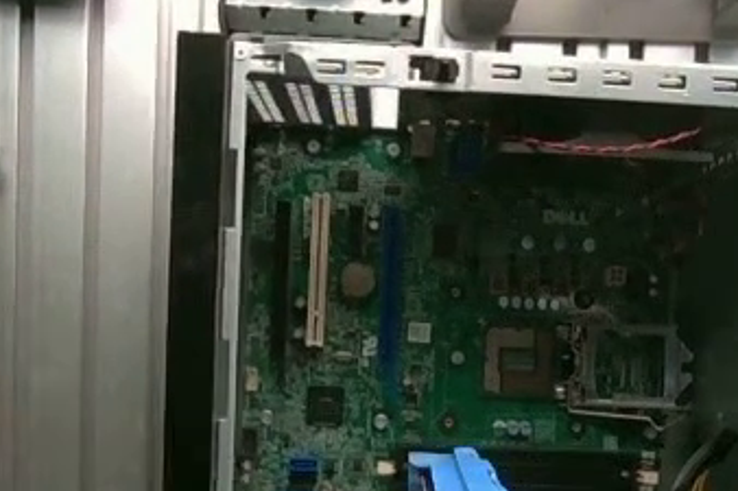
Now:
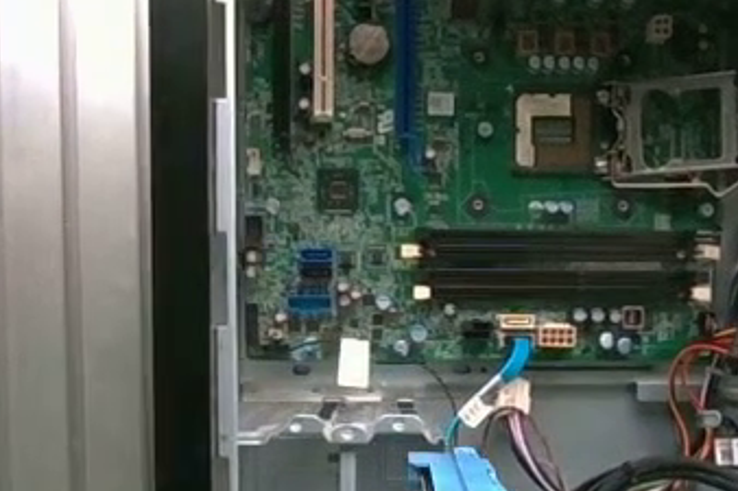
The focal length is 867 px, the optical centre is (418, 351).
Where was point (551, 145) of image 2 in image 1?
[515, 372]
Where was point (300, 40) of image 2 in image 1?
[298, 271]
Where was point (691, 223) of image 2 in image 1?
[636, 445]
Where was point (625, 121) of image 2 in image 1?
[581, 356]
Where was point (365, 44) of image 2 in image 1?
[355, 281]
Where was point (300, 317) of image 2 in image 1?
out of view
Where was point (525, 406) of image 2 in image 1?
out of view
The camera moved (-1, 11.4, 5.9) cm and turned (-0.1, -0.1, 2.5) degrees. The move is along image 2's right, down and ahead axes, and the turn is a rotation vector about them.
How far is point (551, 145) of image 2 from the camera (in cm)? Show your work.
In image 1: (515, 372)
Lens distortion: small
Corrected for the turn = (515, 372) rotated by (0.1, 0.1, -2.5) degrees = (517, 366)
Shift in y = 366 - 145 = 221 px
Pixels from centre = 366 - 351 = 15 px
Depth = (focal length * move down - pixels from centre * move ahead) / shift = (867 * 11.4 - 15 * 5.9) / 221 = (9883.8 - 88.5) / 221 = 9795.3 / 221 = 44.3 cm
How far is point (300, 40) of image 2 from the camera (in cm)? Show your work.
In image 1: (298, 271)
Lens distortion: small
Corrected for the turn = (298, 271) rotated by (0.1, 0.1, -2.5) degrees = (296, 275)
Shift in y = 275 - 40 = 235 px
Pixels from centre = 275 - 351 = -76 px
Depth = (focal length * move down - pixels from centre * move ahead) / shift = (867 * 11.4 - (-76) * 5.9) / 235 = (9883.8 - (-448.4)) / 235 = 10332.2 / 235 = 44.0 cm
